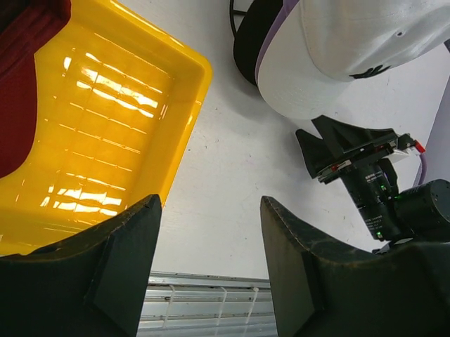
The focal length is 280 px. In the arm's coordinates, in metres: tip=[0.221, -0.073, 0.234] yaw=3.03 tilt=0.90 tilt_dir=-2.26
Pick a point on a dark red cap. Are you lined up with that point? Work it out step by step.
Dark red cap: at (21, 84)
Where the gripper would land if lowered vertically: (113, 159)
Error right in the picture: about -0.082 m
Error up in the picture: about 0.080 m
Picture right, in the arm's axes = (cos(yaw), sin(yaw)) = (cos(3.03), sin(3.03)) = (-0.994, 0.111)
Picture up, in the arm's axes = (-sin(yaw), cos(yaw)) = (-0.111, -0.994)
Move = error right * picture right + error up * picture up = -0.082 * (-0.994, 0.111) + 0.080 * (-0.111, -0.994) = (0.073, -0.089) m
Target = tip + move = (0.221, -0.073) + (0.073, -0.089) = (0.294, -0.162) m
Distance to move = sqrt(0.073^2 + (-0.089)^2) = 0.115 m
Lined up (within 0.02 m)? 0.115 >= 0.02, so no
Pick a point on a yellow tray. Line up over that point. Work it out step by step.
Yellow tray: at (106, 105)
Where the gripper would land if lowered vertically: (113, 159)
Error right in the picture: about -0.004 m
Error up in the picture: about 0.063 m
Picture right, in the arm's axes = (cos(yaw), sin(yaw)) = (cos(3.03), sin(3.03)) = (-0.994, 0.111)
Picture up, in the arm's axes = (-sin(yaw), cos(yaw)) = (-0.111, -0.994)
Move = error right * picture right + error up * picture up = -0.004 * (-0.994, 0.111) + 0.063 * (-0.111, -0.994) = (-0.003, -0.063) m
Target = tip + move = (0.221, -0.073) + (-0.003, -0.063) = (0.218, -0.136) m
Distance to move = sqrt((-0.003)^2 + (-0.063)^2) = 0.063 m
Already lined up (within 0.02 m)? 0.063 >= 0.02, so no
